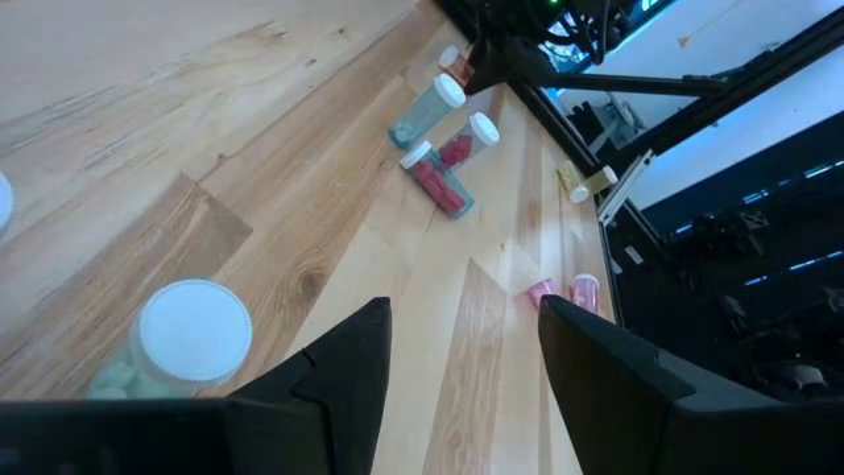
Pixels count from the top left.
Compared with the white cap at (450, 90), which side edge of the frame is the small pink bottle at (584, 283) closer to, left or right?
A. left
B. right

B

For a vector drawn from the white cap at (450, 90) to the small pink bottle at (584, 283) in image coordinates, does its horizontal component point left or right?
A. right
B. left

A

